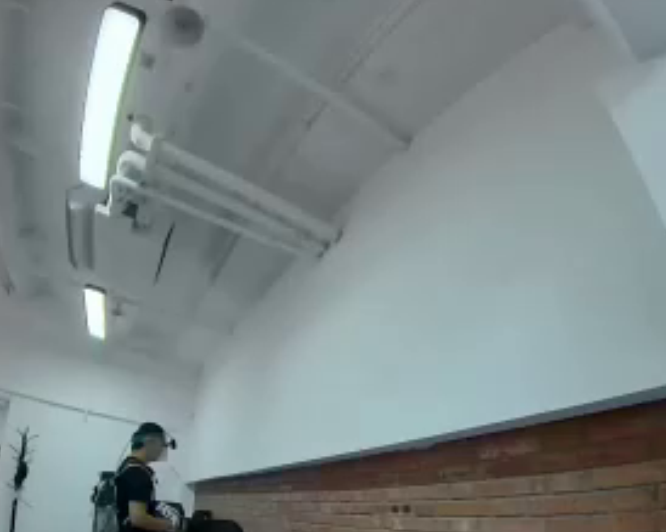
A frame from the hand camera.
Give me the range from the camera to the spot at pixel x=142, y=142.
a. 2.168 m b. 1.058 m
a
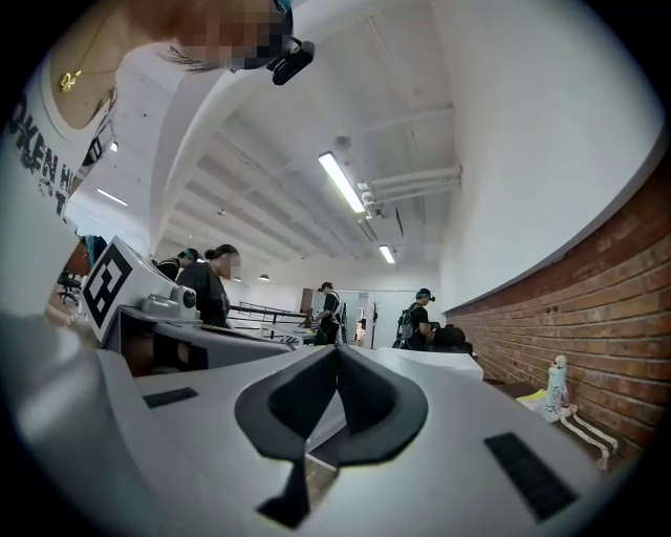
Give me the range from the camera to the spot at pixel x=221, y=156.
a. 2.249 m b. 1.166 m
a
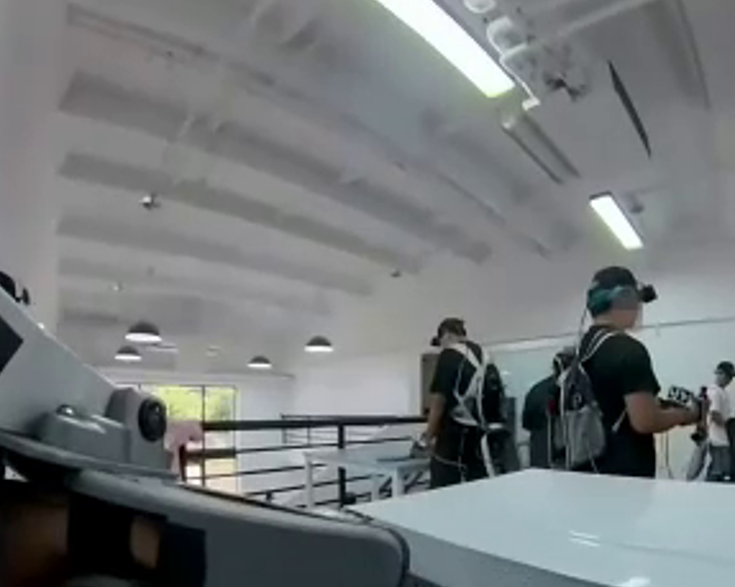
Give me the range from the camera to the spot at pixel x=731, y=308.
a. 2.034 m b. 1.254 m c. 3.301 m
c
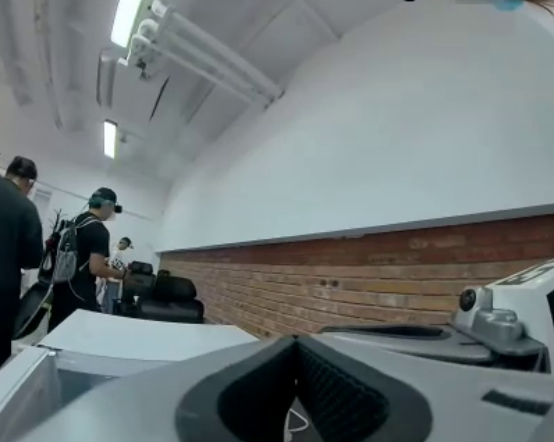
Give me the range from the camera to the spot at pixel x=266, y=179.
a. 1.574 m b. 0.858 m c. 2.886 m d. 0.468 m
a
